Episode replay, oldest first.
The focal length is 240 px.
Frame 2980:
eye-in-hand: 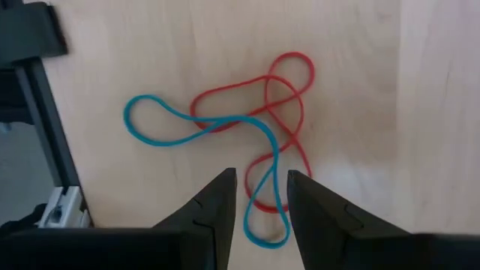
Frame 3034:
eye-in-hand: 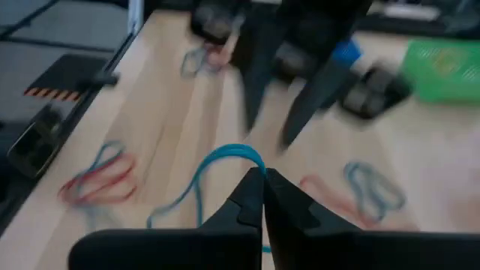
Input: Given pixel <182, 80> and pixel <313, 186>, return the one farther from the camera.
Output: pixel <182, 80>
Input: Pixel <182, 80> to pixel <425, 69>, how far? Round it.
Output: 40 cm
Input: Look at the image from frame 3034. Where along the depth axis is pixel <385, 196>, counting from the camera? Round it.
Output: 29 cm
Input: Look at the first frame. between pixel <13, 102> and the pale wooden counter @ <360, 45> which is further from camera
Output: pixel <13, 102>
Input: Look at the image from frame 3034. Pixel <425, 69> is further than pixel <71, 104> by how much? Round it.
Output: 5 cm
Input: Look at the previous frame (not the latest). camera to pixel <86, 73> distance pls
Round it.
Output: 13 cm
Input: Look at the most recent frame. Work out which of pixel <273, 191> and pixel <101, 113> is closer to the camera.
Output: pixel <273, 191>
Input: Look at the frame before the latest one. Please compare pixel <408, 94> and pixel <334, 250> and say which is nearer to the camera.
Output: pixel <334, 250>
